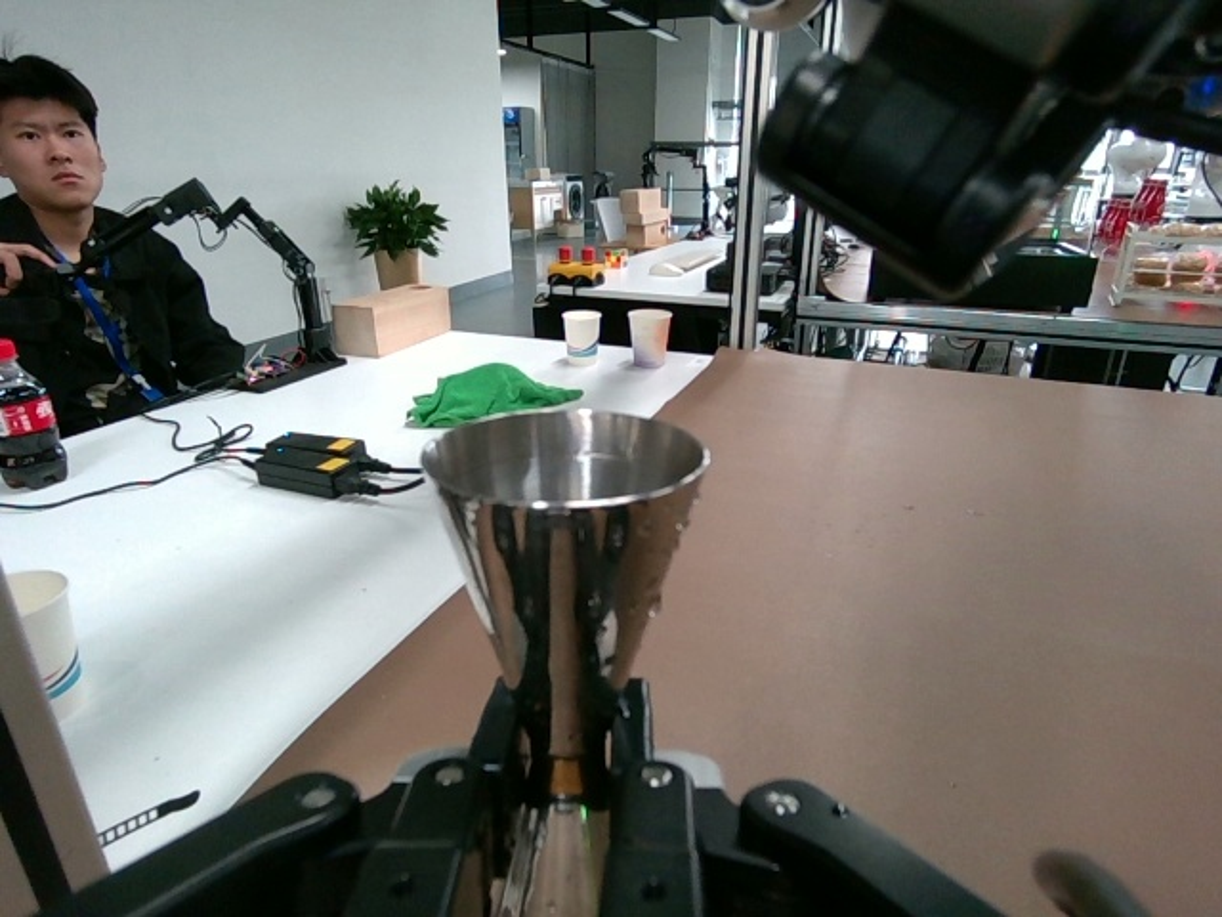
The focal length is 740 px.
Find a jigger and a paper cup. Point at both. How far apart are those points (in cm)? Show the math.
Jigger: at (566, 577), depth ≈ 11.1 cm
Paper cup: at (41, 591), depth ≈ 46.3 cm
Offset in the image plane ≈ 36.1 cm
Depth offset = 46.3 − 11.1 = 35.2 cm
Distance = √(offset in the image plane² + depth offset²) = √(36.1² + 35.2²) = 50.4 cm
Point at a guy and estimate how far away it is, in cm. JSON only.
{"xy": [111, 339], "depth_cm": 144.4}
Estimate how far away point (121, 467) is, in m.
0.861
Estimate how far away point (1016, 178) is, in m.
0.151
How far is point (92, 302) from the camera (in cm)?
141.0
